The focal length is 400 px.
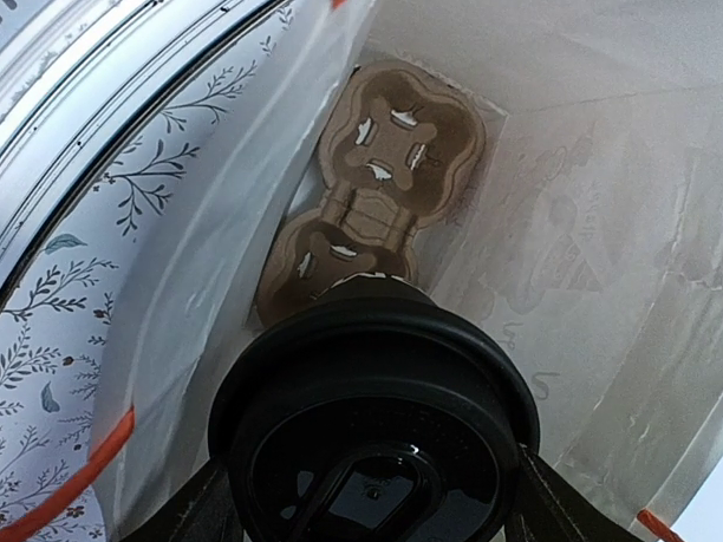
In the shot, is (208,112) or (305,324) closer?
(305,324)

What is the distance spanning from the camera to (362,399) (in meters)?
0.076

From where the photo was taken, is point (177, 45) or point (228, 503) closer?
point (228, 503)

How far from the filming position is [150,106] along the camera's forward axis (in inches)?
8.08

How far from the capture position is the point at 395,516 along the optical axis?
0.084 m

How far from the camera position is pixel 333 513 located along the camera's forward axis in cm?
8.4

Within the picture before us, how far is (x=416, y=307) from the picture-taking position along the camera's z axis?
0.292 ft

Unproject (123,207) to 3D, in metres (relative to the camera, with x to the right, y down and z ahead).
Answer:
(-0.148, -0.039, 0.219)

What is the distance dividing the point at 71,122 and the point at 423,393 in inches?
9.07

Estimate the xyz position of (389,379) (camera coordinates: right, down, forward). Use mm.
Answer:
(5, 21, 75)

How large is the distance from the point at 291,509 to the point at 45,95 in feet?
0.760

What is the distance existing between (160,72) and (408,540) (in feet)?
0.838

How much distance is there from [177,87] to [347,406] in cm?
22.2

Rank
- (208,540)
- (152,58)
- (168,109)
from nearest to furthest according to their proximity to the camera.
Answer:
(208,540), (152,58), (168,109)

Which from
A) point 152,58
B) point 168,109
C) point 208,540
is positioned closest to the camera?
point 208,540

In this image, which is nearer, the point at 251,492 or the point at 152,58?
the point at 251,492

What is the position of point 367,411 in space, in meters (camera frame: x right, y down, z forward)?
(0.001, 0.028, 0.077)

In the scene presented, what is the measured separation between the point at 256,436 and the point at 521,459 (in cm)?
6.1

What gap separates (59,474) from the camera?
0.240 m

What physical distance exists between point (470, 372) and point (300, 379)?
0.037m

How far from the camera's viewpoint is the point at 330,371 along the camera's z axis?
78mm

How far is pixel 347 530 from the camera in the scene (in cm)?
8.5

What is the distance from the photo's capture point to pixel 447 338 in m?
0.087
